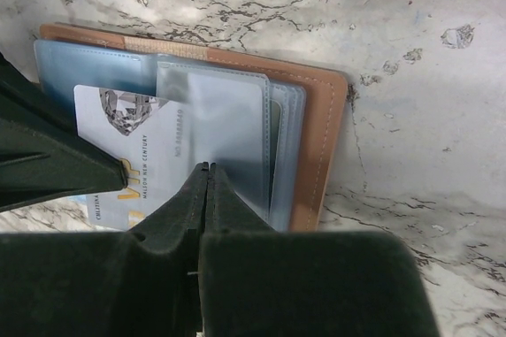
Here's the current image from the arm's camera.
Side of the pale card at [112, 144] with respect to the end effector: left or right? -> Left
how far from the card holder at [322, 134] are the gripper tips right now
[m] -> 0.049 metres
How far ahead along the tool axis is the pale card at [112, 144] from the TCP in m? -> 0.018 metres
